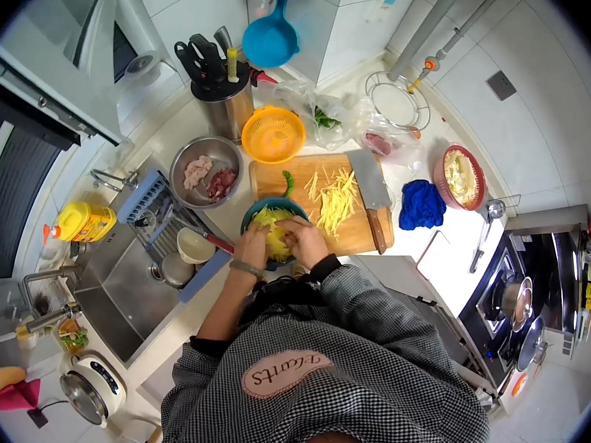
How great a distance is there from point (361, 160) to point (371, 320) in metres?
0.460

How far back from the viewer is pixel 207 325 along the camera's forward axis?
0.353m

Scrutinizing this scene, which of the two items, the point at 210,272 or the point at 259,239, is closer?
the point at 259,239

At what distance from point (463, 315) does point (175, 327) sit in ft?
3.434

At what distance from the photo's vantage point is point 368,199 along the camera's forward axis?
630 millimetres

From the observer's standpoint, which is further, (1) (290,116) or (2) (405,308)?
(1) (290,116)

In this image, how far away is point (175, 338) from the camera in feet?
1.824

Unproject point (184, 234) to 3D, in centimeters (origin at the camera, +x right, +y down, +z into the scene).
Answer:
(-35.4, 3.8, 66.3)

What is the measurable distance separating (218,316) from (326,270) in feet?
0.746

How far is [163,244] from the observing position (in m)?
0.669

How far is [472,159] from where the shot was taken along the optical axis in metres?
0.640

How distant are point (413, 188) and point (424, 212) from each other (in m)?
0.085

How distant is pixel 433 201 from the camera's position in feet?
2.216

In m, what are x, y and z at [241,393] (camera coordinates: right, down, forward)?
(-0.067, 0.216, 0.221)

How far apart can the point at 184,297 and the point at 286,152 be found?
521mm

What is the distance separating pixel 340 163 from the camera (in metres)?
0.638

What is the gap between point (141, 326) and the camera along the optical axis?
28.03 inches

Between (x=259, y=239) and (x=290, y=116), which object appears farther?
(x=290, y=116)

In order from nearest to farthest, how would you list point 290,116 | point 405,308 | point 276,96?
1. point 405,308
2. point 276,96
3. point 290,116

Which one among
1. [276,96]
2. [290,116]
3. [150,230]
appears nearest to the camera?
[276,96]

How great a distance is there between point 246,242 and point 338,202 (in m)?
0.307

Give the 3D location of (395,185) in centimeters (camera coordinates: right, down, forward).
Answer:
(31.7, -11.6, 67.1)

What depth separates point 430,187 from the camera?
672 mm
